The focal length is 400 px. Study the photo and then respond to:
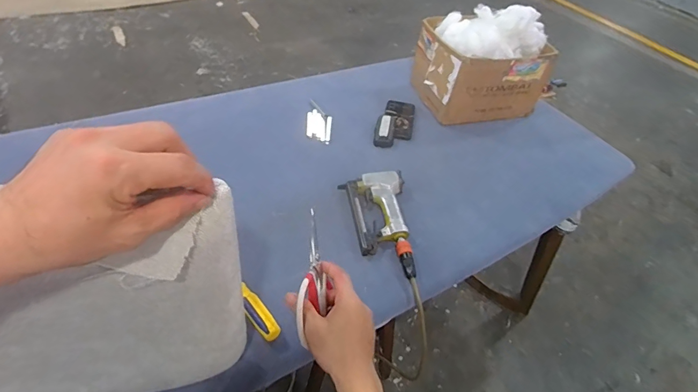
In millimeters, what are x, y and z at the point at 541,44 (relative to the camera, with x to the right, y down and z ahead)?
(500, -394, 1040)

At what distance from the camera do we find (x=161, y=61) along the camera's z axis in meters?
2.530

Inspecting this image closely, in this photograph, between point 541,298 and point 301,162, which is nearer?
point 301,162

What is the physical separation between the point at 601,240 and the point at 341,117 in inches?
55.06

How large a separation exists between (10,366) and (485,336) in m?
1.409

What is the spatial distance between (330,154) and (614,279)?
1351mm

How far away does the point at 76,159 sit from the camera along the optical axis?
0.805ft

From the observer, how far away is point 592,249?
5.694ft

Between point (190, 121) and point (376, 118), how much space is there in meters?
0.469

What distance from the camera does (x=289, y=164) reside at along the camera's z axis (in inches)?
36.46

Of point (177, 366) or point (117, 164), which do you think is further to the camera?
point (177, 366)

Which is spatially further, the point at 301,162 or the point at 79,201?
the point at 301,162

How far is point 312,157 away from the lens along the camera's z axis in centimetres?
94.9

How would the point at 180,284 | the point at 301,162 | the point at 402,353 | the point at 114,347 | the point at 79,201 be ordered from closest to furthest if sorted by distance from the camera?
the point at 79,201 < the point at 180,284 < the point at 114,347 < the point at 301,162 < the point at 402,353

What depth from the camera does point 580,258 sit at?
1748 millimetres

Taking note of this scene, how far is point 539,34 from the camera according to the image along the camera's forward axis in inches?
40.43

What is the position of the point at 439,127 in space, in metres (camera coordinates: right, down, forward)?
(0.242, -0.183, 1.072)

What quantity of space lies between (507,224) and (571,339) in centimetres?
96.0

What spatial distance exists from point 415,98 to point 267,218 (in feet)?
1.932

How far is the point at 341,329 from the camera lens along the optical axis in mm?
482

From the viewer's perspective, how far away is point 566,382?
4.488 feet

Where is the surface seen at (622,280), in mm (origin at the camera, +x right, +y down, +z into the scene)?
(1087, 336, 1590)

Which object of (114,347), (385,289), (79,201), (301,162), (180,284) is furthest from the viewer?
(301,162)
